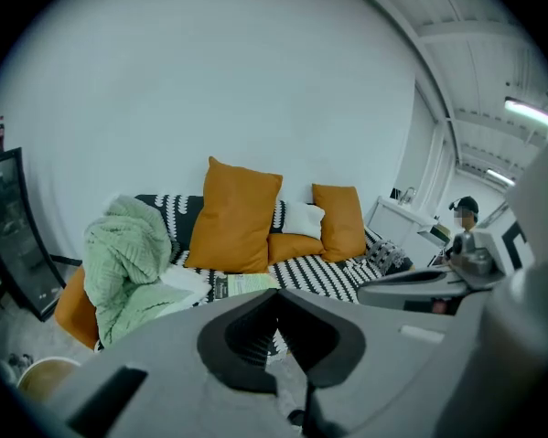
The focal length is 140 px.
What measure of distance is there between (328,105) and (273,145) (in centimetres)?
45.6

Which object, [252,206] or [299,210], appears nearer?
[252,206]

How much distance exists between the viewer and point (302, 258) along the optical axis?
802mm

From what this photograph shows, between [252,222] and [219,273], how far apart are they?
0.936 feet

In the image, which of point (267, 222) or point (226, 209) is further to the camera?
point (267, 222)

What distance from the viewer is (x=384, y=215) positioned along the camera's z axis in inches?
46.37

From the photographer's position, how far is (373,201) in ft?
4.01

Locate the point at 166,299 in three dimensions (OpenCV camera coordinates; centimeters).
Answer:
(-37.9, 28.1, 37.2)

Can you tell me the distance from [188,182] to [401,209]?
66.00 inches

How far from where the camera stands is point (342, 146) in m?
0.84

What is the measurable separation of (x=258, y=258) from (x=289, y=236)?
0.24 metres

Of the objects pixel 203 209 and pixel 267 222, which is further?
pixel 267 222

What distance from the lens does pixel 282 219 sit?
2.741ft

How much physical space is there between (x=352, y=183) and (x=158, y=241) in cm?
132.2

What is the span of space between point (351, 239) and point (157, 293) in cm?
105.2

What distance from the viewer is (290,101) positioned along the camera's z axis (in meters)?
0.62

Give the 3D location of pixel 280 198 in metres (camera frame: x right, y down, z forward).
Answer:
(0.040, -0.129, 0.871)

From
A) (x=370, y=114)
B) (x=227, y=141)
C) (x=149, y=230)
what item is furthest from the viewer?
(x=370, y=114)

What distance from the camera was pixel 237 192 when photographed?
57.9 centimetres

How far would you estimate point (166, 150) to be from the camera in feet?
1.81

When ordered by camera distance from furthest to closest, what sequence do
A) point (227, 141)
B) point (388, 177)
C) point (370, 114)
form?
point (388, 177) → point (370, 114) → point (227, 141)

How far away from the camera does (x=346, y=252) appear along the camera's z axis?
2.642 feet

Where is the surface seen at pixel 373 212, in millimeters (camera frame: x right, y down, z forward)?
(1069, -75, 1289)
